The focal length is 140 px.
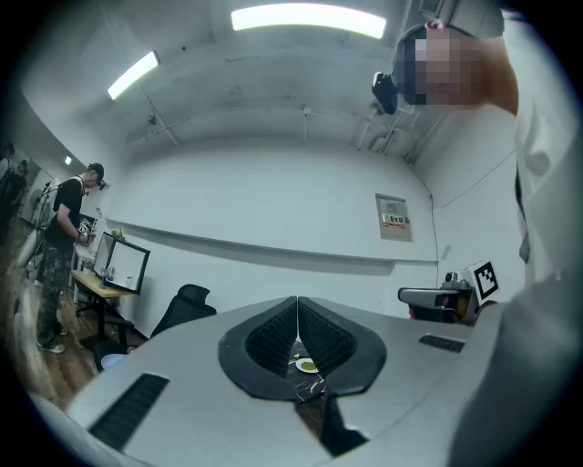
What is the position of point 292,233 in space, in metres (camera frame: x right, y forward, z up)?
(-0.008, 1.238, -0.004)

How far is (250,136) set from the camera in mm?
1752

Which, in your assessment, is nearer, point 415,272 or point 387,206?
point 415,272

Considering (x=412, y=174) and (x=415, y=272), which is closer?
(x=415, y=272)

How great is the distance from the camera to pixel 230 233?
1.25 m

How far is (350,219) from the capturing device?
1.27 metres

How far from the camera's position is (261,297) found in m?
1.18

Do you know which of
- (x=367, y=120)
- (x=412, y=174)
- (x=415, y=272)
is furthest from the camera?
(x=412, y=174)

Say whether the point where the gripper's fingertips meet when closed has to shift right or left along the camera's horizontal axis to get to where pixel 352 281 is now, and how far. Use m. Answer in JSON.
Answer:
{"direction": "right", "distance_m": 0.551}

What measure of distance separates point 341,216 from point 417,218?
96.9 cm

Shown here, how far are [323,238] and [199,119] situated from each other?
2.37m

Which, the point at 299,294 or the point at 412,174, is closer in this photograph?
the point at 299,294

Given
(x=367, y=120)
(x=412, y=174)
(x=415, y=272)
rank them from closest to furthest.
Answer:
(x=415, y=272)
(x=367, y=120)
(x=412, y=174)

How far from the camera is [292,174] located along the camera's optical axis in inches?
58.03

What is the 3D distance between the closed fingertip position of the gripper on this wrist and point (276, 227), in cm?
116.6

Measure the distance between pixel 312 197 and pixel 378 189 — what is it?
2.601 ft

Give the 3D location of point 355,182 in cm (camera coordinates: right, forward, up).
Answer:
(70.0, 142.8, 56.3)

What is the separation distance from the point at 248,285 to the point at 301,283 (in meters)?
0.51

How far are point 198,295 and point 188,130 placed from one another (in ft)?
7.99

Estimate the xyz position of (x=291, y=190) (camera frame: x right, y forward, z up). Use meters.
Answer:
(-0.018, 1.401, 0.444)

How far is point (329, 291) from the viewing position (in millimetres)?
1178

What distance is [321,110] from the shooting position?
4.229 feet

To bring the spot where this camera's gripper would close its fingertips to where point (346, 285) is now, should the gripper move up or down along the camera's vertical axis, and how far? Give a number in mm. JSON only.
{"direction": "down", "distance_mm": 444}

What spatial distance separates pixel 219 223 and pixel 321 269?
1109 mm

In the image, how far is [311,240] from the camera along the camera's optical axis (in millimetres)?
1208

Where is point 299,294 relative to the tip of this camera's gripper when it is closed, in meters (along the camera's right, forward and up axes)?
(0.042, 1.072, -0.505)

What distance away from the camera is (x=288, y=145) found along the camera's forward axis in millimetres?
1661
